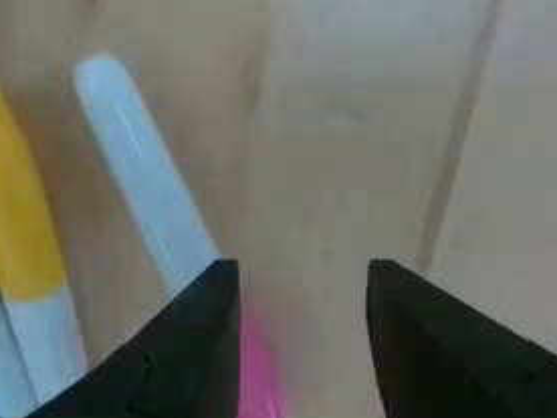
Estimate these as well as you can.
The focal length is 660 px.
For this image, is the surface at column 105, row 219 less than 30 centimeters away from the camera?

Yes

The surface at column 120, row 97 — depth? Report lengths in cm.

Its depth is about 10.9 centimeters.

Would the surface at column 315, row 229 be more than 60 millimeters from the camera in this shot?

Yes

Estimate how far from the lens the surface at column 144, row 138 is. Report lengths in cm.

The surface at column 144, row 138 sits about 11.2 centimeters away.

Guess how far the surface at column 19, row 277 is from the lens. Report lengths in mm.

The camera is 116 millimeters from the surface at column 19, row 277.

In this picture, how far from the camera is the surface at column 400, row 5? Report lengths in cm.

Its depth is about 12.3 centimeters.

